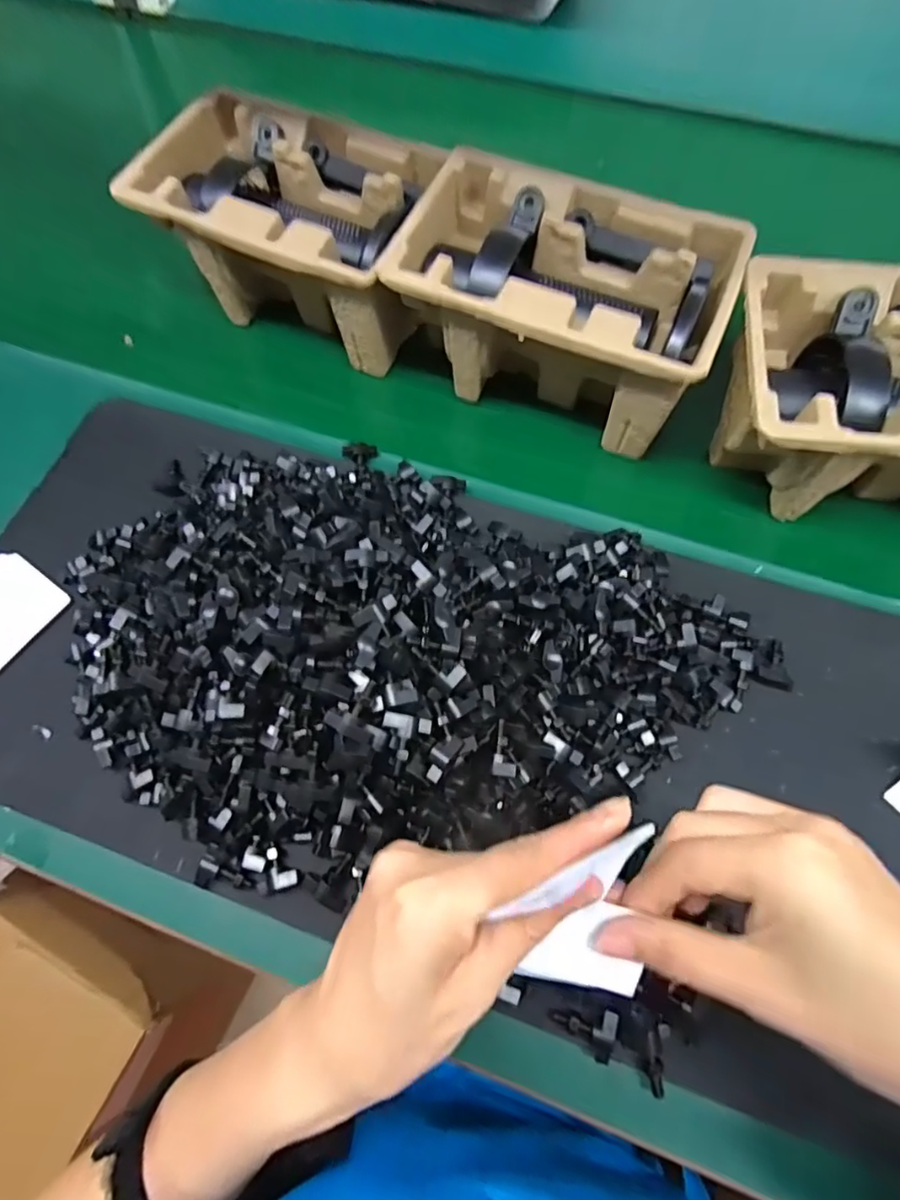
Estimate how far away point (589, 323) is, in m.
0.388
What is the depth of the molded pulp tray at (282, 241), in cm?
48.5
